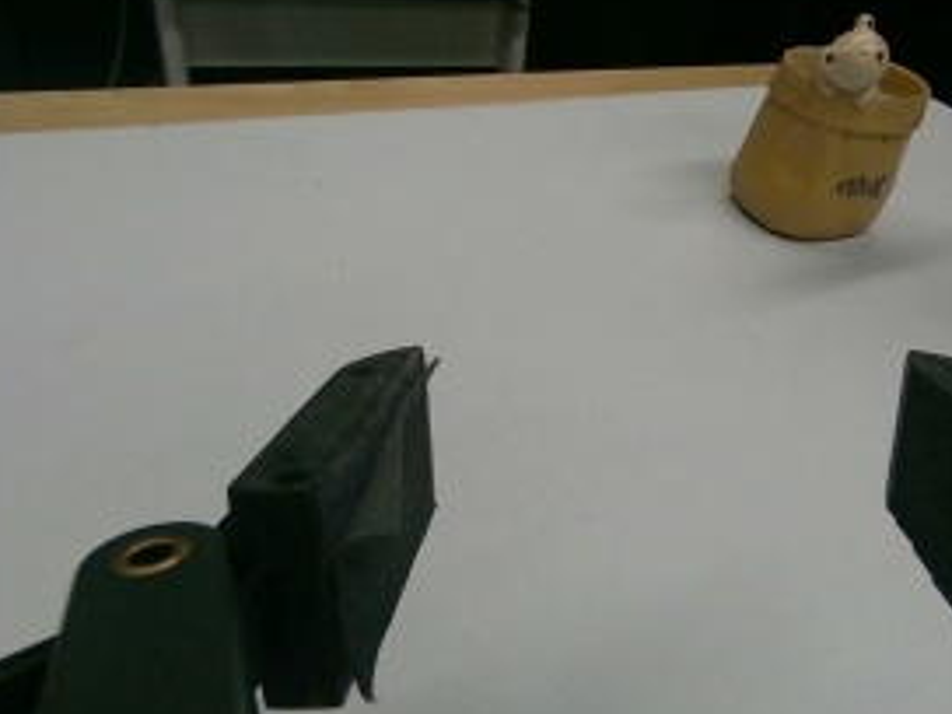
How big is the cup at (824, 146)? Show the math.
True size ~ 9.8 cm
Edges: (785, 234), (874, 36)
Apparent size = sqrt((874 - 785)**2 + (234 - 36)**2) = 217 px
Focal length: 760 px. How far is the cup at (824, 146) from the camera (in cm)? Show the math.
Distance from the camera = focal length * true size / apparent size = 760 * 9.8 / 217 = 34.3 cm
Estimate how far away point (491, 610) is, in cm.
19.7
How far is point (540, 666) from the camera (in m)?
0.187
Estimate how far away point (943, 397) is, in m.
0.089
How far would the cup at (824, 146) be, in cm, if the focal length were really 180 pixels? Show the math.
Distance from the camera = focal length * true size / apparent size = 180 * 9.8 / 217 = 8.1 cm
